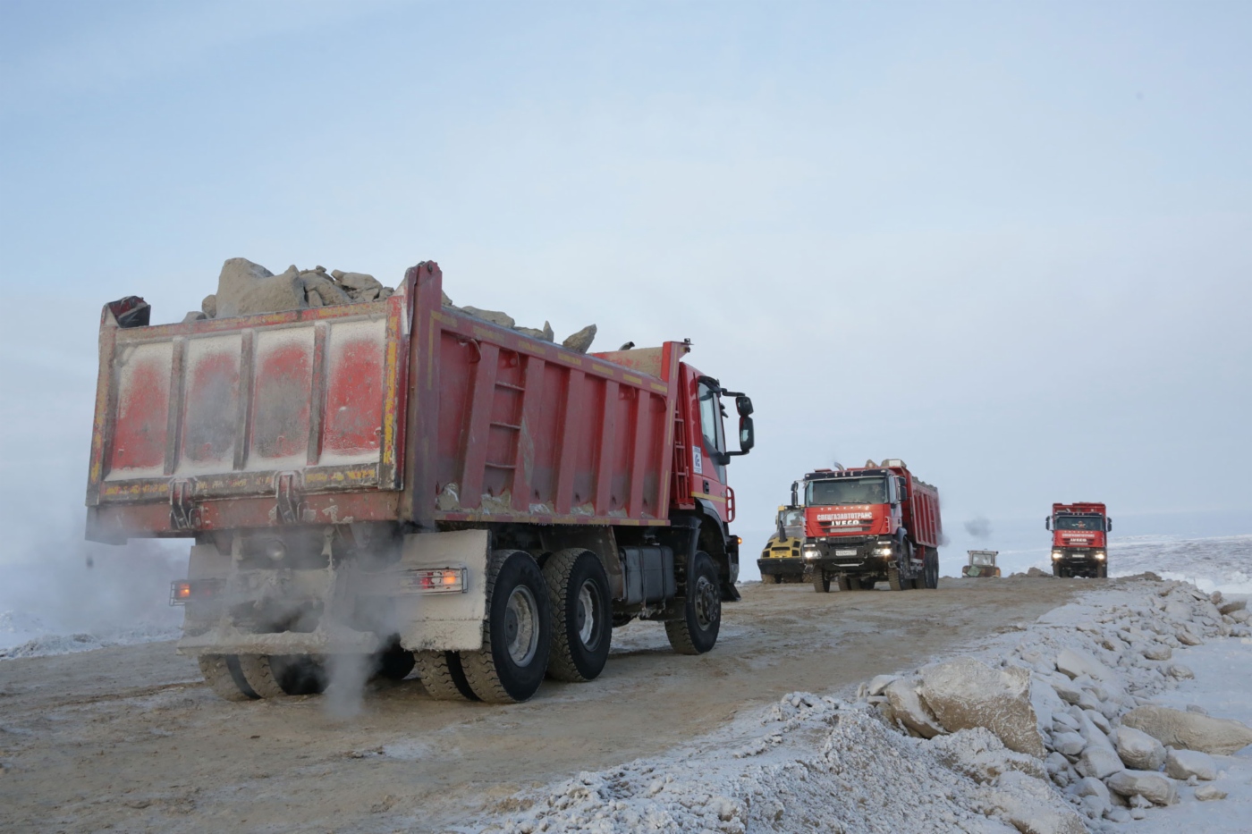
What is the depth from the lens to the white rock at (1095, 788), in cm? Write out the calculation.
Edge pixels: (1074, 785), (1110, 793)
Physical size across the view ≈ 22.7 cm
Apparent size = √((1110 − 1074)² + (793 − 785)²) = 37 px
Focal length ≈ 1030 px
Distance = focal length × physical size / apparent size = 1030 × 22.7 / 37 = 631.9 cm
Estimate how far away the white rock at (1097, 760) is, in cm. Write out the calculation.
Edge pixels: (1075, 766), (1124, 766)
Physical size across the view ≈ 31.2 cm
Apparent size = 1124 − 1075 = 49 px
Distance = focal length × physical size / apparent size = 1030 × 31.2 / 49 = 655.8 cm
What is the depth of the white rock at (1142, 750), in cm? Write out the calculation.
Edge pixels: (1115, 747), (1163, 747)
Physical size across the view ≈ 31.5 cm
Apparent size = 1163 − 1115 = 48 px
Distance = focal length × physical size / apparent size = 1030 × 31.5 / 48 = 675.9 cm
